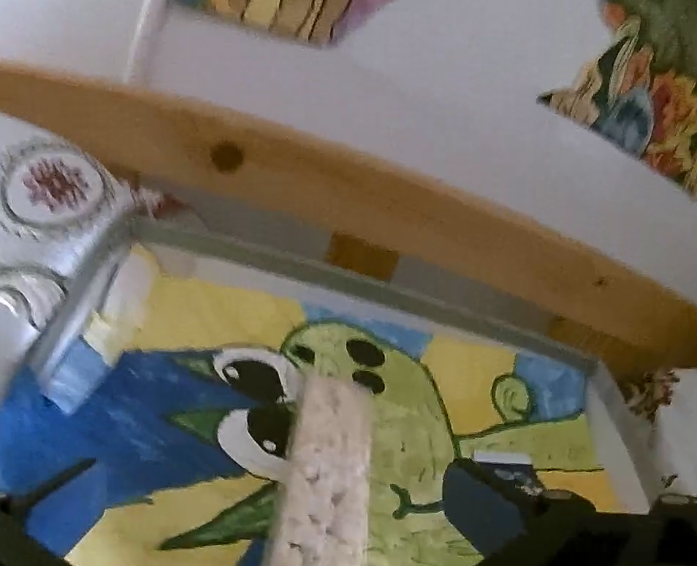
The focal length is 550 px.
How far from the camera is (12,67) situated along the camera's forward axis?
300 mm

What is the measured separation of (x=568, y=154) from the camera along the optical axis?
1.381 feet

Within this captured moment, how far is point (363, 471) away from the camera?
0.225m

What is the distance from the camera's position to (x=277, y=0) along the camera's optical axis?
0.360 metres

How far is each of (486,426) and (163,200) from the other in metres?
0.253

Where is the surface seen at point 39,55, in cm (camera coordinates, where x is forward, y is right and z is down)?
(35.2, -23.6, -18.8)

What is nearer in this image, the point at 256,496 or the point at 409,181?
the point at 256,496

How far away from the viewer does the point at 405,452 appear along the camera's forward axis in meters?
0.283

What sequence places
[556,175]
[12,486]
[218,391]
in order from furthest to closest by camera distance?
[556,175]
[218,391]
[12,486]

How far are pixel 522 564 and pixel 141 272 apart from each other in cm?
28.2

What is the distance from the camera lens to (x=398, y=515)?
0.247 m

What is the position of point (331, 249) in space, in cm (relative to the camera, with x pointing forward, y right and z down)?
(36.7, -1.1, -2.3)

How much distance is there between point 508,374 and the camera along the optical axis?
0.366m

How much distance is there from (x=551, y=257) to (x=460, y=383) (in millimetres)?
119

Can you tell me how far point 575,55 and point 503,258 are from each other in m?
0.187

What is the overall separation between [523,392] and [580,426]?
0.178 feet

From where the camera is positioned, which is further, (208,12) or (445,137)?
(445,137)

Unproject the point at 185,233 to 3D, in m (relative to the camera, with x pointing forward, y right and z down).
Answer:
(0.322, -0.099, -0.031)

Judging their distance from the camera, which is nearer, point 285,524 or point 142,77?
point 285,524

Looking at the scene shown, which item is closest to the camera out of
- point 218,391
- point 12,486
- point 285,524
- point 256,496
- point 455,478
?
point 455,478

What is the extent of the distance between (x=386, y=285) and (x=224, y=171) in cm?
12.8

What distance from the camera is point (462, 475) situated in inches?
4.83

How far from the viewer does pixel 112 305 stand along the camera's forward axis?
274mm
